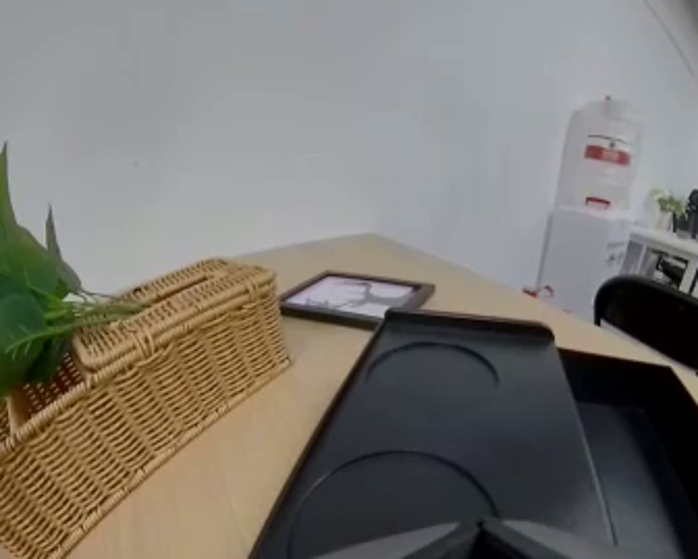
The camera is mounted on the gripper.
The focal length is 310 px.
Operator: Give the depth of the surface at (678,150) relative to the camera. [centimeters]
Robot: 134.5
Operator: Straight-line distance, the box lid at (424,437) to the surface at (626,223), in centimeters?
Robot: 142.6
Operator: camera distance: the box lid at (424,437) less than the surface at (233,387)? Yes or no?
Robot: yes
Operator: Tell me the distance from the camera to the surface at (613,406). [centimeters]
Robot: 20.2
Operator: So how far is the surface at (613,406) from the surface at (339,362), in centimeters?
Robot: 28.4
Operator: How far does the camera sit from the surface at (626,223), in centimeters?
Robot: 100.0
